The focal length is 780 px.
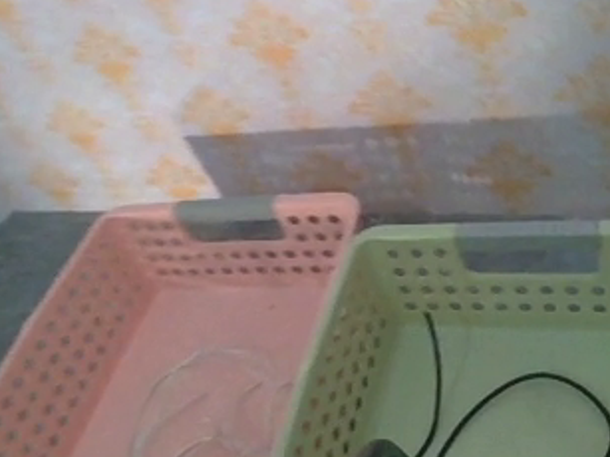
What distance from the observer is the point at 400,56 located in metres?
0.50

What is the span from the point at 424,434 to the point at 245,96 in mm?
276

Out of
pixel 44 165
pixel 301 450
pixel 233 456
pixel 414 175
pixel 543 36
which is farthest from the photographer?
pixel 44 165

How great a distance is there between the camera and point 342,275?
1.481 feet

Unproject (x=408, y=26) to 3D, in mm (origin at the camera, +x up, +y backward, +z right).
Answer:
(125, -485, 65)

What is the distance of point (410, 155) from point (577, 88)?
0.434ft

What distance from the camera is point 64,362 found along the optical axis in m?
0.54

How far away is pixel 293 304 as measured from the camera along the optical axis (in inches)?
22.13

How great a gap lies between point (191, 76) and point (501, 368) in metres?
0.30

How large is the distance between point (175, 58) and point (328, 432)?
29.9cm

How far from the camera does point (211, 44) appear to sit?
552 millimetres

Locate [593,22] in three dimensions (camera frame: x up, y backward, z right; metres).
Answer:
(0.118, -0.438, 0.165)

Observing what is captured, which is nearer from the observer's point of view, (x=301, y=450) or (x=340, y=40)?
(x=301, y=450)

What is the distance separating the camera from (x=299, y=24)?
20.21 inches

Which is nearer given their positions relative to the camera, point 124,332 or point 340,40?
point 340,40

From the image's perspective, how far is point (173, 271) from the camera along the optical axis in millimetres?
603

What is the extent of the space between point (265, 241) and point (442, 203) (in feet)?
0.45

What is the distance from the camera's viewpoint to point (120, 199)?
0.72 m

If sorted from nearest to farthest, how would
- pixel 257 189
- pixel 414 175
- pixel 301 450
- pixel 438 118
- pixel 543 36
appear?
1. pixel 301 450
2. pixel 543 36
3. pixel 438 118
4. pixel 414 175
5. pixel 257 189

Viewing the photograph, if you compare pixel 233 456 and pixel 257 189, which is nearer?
pixel 233 456

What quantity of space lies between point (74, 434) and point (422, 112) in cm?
32.4

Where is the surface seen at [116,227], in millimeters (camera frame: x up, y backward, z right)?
(0, -582, -138)

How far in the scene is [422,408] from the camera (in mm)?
461
